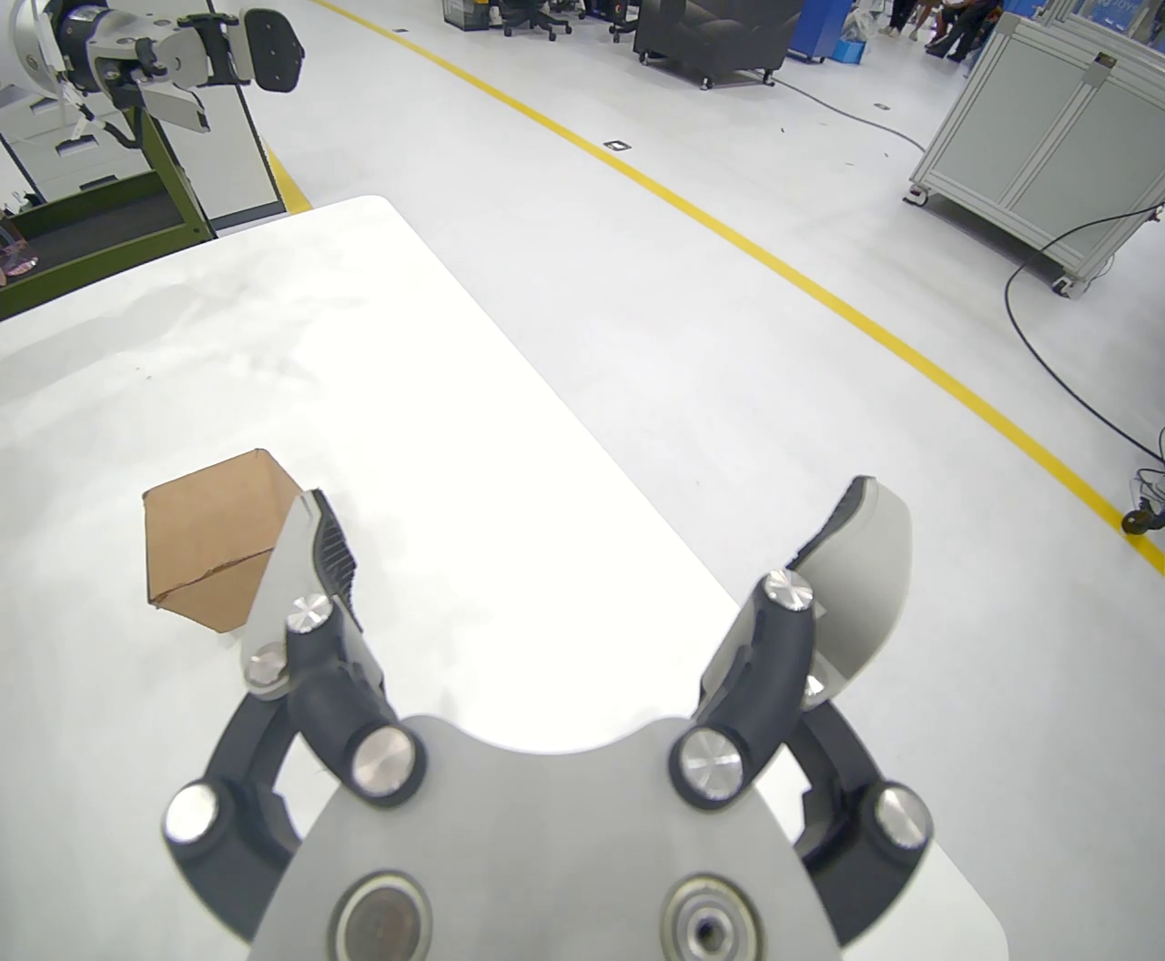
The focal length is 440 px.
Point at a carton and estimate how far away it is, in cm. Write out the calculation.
Position in the image: (213, 543)
Opposite edges: (171, 610), (238, 455)
Size in pixels = sqrt((238 - 171)**2 + (610 - 455)**2) = 169 px
Physical size ~ 10.3 cm
Distance from the camera = focal length * physical size / size in pixels = 440 * 10.3 / 169 = 26.8 cm
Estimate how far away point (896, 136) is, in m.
2.871
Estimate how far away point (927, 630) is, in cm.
95.1
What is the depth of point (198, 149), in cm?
109.0
